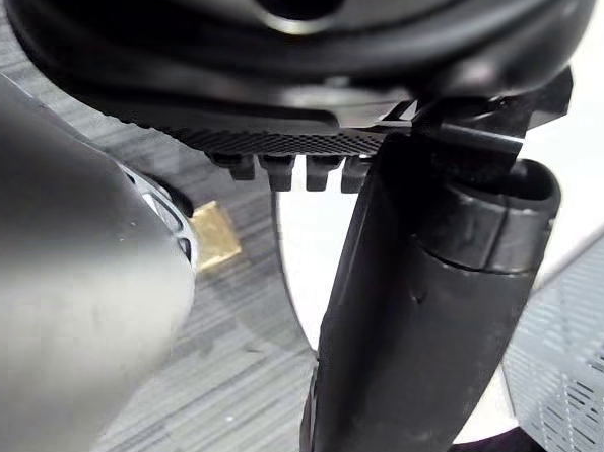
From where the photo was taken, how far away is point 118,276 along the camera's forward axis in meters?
0.13

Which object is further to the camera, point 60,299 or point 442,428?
point 60,299

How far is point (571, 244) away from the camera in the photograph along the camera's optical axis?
405mm

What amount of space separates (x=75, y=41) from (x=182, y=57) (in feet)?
0.05

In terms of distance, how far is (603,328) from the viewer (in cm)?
32.3

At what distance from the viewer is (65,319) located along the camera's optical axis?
0.11m

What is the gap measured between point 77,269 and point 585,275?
553 mm

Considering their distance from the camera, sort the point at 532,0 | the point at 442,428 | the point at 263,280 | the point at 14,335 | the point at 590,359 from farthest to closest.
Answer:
the point at 263,280, the point at 590,359, the point at 14,335, the point at 442,428, the point at 532,0

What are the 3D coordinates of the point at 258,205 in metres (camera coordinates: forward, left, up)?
(0.666, 0.094, 0.044)

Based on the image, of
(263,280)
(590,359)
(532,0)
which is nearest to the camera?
(532,0)

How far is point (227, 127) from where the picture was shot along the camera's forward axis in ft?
0.20

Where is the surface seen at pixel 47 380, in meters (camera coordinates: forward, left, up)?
(0.103, 0.086, -0.052)

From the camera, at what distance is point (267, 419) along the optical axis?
77.8 cm

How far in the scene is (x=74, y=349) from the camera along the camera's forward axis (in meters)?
0.11

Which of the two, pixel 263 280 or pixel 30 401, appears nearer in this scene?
pixel 30 401

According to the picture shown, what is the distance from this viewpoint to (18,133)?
0.363 ft

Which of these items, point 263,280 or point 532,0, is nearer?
point 532,0

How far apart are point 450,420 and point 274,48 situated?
2.83 inches

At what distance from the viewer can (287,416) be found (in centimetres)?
79.5

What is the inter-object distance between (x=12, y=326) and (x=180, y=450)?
2.762 feet

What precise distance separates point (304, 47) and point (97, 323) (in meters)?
0.13

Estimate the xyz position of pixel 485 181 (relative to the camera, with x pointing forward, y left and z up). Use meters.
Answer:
(0.051, -0.031, 0.007)

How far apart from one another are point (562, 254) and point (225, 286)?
60.5 centimetres
